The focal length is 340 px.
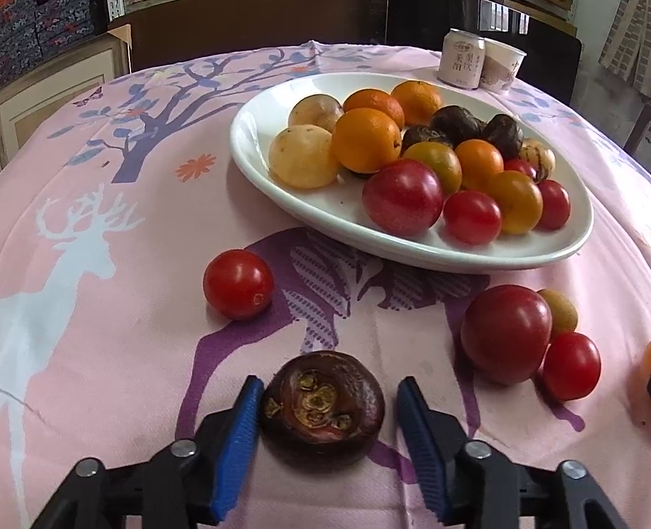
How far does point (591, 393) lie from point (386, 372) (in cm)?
11.0

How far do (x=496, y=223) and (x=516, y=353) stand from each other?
0.250 feet

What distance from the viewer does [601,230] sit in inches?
8.24

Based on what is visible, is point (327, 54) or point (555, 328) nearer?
point (555, 328)

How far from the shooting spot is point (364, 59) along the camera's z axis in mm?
475

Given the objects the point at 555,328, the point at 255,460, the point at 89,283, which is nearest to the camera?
the point at 255,460

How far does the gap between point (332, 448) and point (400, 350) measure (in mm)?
57

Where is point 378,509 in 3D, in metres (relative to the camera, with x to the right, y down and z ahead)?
(0.018, 0.084, 0.092)

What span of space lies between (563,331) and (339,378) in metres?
0.11

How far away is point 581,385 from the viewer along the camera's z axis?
106mm

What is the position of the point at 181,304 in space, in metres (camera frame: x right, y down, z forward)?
(-0.069, 0.018, 0.150)

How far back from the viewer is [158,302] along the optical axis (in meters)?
0.15

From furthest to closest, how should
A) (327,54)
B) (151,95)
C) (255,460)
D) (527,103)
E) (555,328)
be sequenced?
(327,54) → (527,103) → (151,95) → (555,328) → (255,460)

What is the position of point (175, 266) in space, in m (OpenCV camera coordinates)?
(-0.079, -0.001, 0.165)

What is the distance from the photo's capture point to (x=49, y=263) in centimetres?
16.0

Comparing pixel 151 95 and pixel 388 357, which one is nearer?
pixel 388 357

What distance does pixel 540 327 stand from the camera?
0.356ft

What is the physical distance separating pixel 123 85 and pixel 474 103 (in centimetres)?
51.3

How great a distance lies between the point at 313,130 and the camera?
0.18 meters

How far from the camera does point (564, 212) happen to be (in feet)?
0.57

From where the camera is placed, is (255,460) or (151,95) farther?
(151,95)

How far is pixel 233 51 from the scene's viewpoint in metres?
0.95

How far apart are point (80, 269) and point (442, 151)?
220 mm
